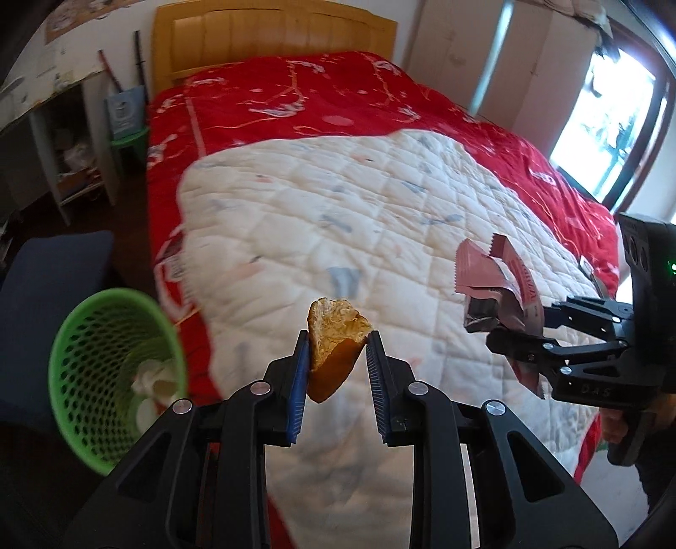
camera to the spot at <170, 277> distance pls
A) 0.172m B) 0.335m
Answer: B
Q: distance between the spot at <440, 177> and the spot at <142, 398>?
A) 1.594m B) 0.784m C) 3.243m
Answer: B
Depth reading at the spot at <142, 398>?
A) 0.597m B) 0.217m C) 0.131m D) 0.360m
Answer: D
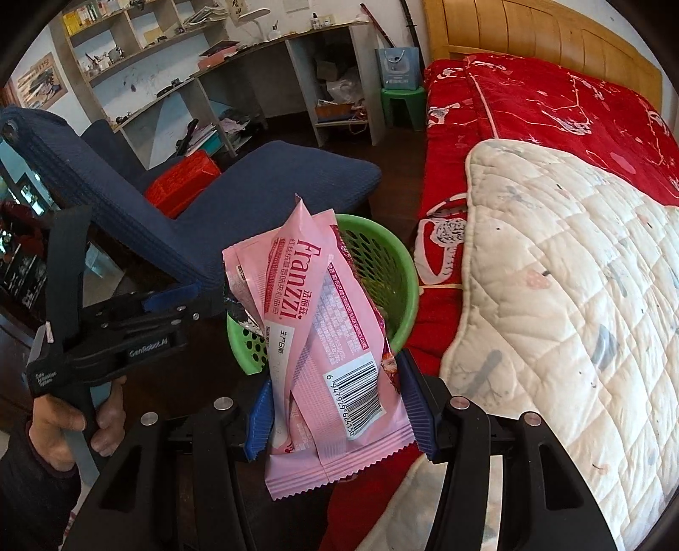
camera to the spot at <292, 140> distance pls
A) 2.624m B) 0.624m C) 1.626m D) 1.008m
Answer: C
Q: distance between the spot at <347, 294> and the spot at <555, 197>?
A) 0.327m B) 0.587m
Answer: A
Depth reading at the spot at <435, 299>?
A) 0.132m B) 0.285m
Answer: B
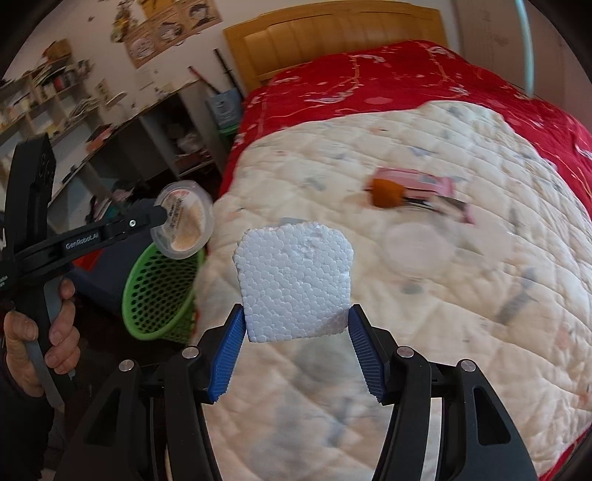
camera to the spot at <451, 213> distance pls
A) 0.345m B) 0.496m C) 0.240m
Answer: C
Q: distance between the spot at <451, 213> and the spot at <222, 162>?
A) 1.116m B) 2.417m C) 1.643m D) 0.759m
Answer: C
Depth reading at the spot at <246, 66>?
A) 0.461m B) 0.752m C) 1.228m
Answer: C
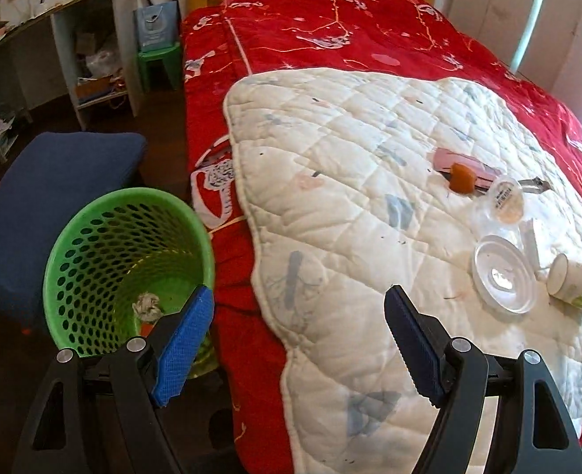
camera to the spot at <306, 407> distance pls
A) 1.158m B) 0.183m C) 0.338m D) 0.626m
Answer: B
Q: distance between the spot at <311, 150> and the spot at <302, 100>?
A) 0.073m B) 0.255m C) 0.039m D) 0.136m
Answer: D
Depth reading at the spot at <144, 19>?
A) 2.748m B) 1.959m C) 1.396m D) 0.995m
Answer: D
